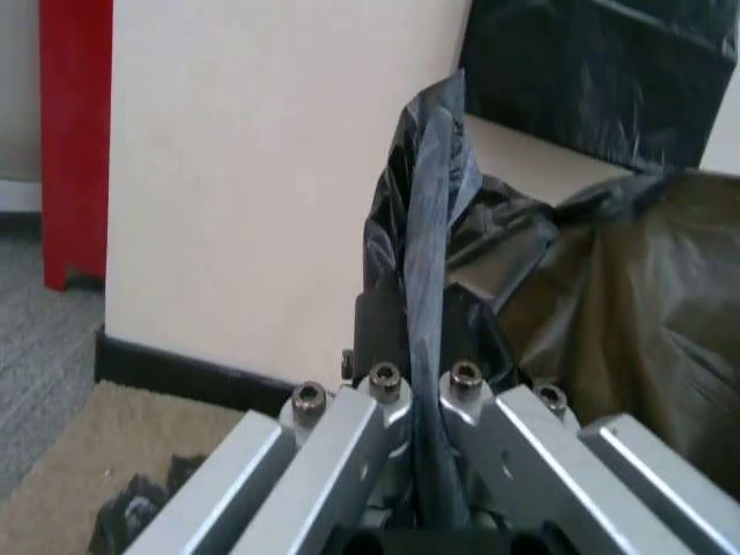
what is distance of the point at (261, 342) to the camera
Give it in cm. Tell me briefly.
The depth of the point at (261, 342) is 55.5 cm.
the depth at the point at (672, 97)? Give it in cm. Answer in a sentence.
From the lens, the point at (672, 97) is about 44.5 cm away.
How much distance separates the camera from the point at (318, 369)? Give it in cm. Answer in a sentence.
Looking through the camera, the point at (318, 369) is about 57.5 cm away.
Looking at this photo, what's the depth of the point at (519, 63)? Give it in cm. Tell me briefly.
The scene depth at the point at (519, 63) is 42.7 cm.
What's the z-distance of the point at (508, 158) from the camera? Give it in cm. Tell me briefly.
The depth of the point at (508, 158) is 50.1 cm.
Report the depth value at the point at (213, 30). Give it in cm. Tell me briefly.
The point at (213, 30) is at a depth of 43.3 cm.
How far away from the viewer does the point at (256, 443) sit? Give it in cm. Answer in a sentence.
Seen from the camera, the point at (256, 443) lies at a depth of 7.5 cm.
